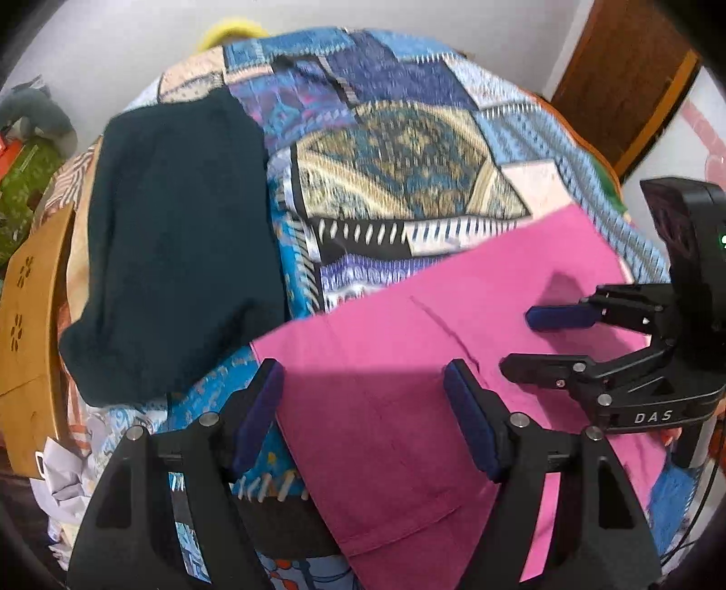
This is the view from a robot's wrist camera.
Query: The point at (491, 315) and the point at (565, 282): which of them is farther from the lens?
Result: point at (565, 282)
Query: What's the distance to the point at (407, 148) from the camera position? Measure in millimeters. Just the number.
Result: 246
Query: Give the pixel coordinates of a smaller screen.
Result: not in the image
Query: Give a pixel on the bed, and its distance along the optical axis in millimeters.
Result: (409, 150), 245 millimeters
